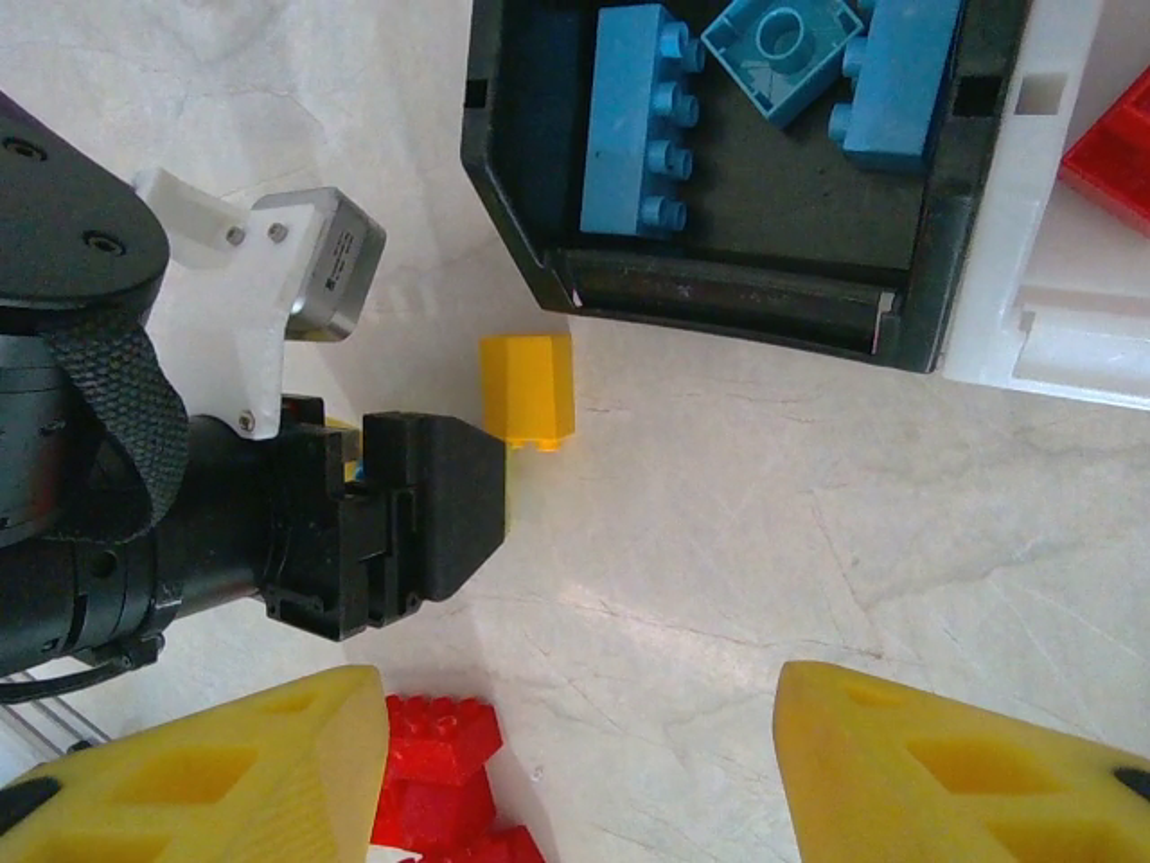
Prompt: Tell me the width of the small yellow plastic brick at column 525, row 387 in the real world.
Response: Roughly 0.035 m.

Prompt: Please report the distance between the lens and the black rectangular plastic bin at column 721, row 297.
Response: Roughly 0.196 m.

Prompt: what is distance of the small yellow plastic brick at column 525, row 387 to the camera
Response: Roughly 0.260 m.

